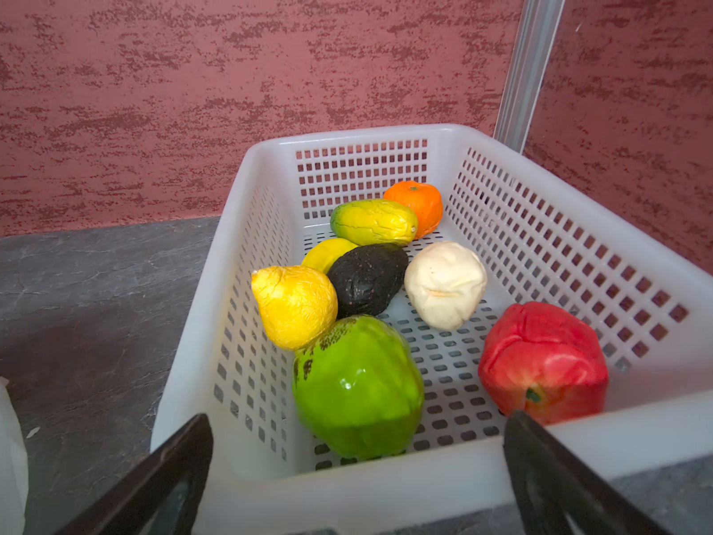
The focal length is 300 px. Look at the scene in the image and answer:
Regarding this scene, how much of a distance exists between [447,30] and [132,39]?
0.366 m

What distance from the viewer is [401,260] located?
26.7cm

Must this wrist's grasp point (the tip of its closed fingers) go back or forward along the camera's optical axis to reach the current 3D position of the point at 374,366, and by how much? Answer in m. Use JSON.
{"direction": "forward", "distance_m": 0.057}

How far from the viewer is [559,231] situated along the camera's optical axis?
0.755 ft

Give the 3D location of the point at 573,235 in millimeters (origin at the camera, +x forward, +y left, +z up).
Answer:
(220, -158, 22)

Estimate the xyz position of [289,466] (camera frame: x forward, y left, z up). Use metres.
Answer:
(0.168, 0.037, -0.103)

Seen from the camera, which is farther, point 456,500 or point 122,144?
point 122,144

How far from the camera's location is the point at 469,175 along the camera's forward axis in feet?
1.126

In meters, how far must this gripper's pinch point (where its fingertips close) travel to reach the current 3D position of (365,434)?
0.054

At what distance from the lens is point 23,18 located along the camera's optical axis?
0.304 meters

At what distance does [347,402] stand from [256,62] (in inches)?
14.91

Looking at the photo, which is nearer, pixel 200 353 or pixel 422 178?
pixel 200 353

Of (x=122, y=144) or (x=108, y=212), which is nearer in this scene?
(x=122, y=144)

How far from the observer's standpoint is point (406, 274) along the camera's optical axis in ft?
0.791

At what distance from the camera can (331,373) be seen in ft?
0.499

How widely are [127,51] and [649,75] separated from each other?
20.86 inches

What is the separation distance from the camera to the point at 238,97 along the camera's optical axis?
0.374m

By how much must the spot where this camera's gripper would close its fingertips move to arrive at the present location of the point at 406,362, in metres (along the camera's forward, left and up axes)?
(0.070, -0.029, 0.000)

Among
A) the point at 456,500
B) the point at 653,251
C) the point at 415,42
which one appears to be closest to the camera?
the point at 456,500

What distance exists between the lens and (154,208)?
0.447 m

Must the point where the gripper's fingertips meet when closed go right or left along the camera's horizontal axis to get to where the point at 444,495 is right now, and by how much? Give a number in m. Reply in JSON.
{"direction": "right", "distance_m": 0.028}

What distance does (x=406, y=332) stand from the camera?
261 mm

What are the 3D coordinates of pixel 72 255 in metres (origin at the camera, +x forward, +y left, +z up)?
(0.372, 0.356, 0.015)

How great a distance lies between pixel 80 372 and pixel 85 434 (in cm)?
6.1

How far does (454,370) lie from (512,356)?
0.216ft

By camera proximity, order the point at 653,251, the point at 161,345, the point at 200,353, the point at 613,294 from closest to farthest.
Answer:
the point at 200,353
the point at 653,251
the point at 613,294
the point at 161,345

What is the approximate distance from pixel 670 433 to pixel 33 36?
0.576 m
